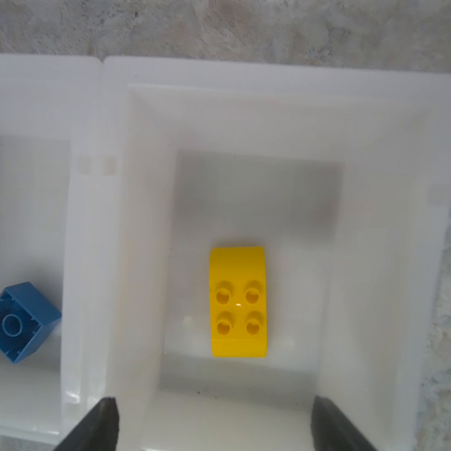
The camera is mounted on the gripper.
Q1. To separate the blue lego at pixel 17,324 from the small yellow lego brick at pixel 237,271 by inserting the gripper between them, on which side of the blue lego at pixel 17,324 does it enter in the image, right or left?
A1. right

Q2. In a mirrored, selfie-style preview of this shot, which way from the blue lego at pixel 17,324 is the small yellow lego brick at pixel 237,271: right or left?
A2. left

